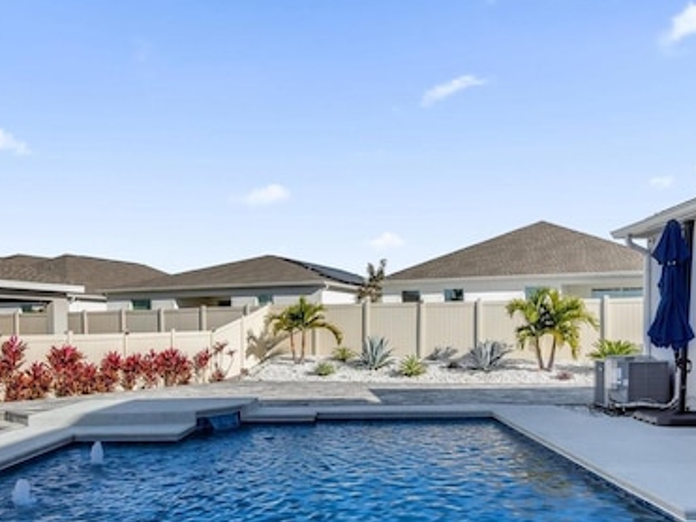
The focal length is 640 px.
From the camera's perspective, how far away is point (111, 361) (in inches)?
637

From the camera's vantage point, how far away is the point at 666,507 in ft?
18.1

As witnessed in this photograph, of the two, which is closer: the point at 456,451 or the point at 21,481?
the point at 21,481

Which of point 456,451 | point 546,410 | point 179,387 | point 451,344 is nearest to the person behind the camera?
point 456,451

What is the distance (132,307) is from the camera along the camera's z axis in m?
30.6

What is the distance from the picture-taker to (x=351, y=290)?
31052 mm

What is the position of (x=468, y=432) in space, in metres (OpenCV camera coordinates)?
(2.02, 2.90, 10.52)

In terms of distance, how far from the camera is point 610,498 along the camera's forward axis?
20.8ft

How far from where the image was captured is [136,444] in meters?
10.2

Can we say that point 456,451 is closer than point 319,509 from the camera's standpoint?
No

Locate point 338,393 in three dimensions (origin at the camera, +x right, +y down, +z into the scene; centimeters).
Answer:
(-22, 320, 1517)

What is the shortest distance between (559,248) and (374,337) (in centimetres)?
1034

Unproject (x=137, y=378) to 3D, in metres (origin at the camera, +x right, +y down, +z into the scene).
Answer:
(-5.55, 3.12, 16.82)

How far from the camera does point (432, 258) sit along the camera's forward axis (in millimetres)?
30158

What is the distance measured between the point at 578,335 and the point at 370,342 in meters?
6.49

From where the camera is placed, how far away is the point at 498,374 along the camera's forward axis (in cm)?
1851

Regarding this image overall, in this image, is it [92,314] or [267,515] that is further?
[92,314]

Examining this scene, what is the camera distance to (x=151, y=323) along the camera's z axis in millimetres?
23018

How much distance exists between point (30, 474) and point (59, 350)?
7221mm

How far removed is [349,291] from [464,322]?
10.7m

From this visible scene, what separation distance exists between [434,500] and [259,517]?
1.81 meters

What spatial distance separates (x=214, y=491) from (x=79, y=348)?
389 inches

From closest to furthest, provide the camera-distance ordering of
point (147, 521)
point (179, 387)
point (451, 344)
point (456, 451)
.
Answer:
1. point (147, 521)
2. point (456, 451)
3. point (179, 387)
4. point (451, 344)
